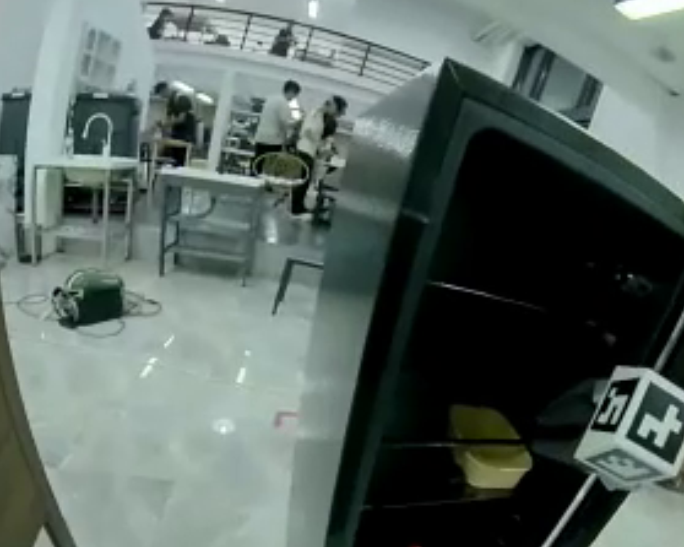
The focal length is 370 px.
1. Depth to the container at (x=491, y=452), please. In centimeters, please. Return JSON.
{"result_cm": 45.1}
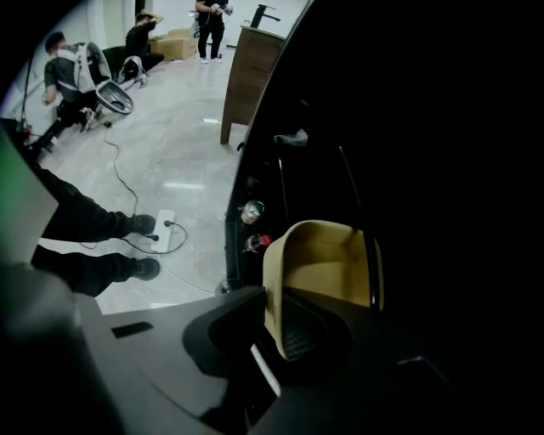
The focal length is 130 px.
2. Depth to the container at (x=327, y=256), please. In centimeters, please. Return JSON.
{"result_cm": 13.5}
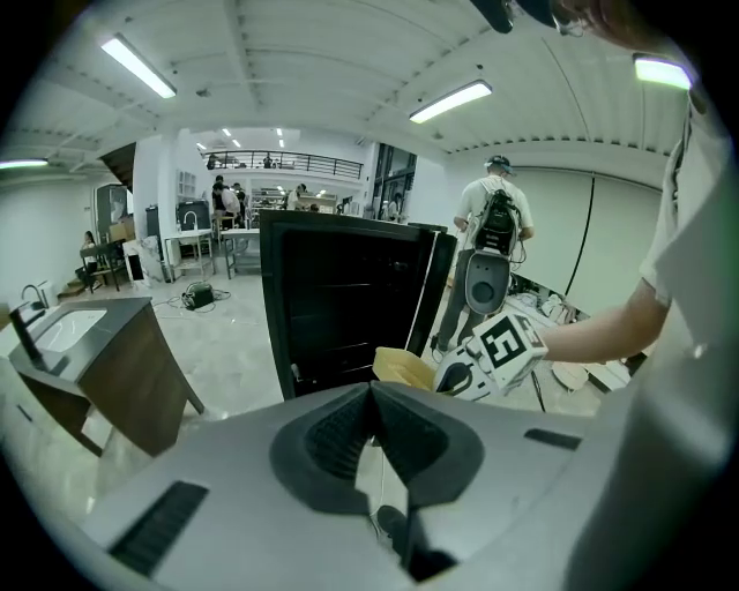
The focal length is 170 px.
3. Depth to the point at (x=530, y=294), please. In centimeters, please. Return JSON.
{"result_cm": 215.8}
